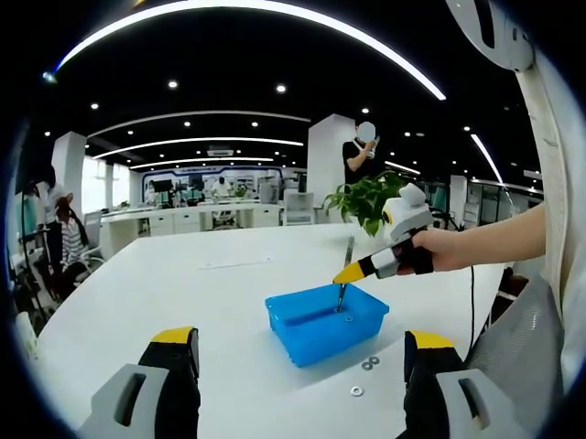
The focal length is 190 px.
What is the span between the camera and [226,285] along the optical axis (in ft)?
1.423

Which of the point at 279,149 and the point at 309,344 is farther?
the point at 279,149

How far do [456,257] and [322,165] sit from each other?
3507mm

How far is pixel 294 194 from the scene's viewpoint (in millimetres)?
3039

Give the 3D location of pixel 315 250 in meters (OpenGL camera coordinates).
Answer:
(0.045, -0.045, -0.763)

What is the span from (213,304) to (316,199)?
3476mm

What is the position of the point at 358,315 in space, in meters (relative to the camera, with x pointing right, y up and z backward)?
(0.101, -0.143, -0.328)

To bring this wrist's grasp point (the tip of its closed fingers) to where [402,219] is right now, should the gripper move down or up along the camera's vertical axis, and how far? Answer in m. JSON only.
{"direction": "up", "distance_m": 0.087}

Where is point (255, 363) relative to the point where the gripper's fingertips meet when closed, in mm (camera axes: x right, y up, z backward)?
(-70, -113, -103)

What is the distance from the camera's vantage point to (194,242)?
0.793 meters

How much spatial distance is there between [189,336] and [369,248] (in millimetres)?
797

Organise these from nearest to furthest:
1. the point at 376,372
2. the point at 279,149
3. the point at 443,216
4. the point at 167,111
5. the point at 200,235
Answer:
the point at 376,372, the point at 200,235, the point at 443,216, the point at 167,111, the point at 279,149

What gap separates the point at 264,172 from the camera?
16.926 ft

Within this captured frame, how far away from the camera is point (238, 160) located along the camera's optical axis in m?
4.945

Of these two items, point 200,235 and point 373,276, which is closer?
point 373,276

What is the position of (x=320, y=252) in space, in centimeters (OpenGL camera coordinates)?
(6.0, -5.3, -72.4)

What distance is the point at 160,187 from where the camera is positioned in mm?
4238

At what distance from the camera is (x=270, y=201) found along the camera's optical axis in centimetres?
352.7

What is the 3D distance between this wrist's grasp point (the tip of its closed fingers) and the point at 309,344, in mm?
115

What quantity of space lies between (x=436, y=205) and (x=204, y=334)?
1.871 metres

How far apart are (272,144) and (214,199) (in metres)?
2.232

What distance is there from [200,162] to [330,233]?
5.325m

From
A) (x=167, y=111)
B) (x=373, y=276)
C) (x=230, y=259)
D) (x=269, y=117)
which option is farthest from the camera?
(x=269, y=117)

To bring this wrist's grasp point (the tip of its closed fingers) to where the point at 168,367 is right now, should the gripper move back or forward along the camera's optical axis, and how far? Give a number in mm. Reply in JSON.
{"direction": "back", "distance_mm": 64}

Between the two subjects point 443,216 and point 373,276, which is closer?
point 373,276

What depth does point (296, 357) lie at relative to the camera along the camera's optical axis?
209mm

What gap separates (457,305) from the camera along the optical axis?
1.088 ft
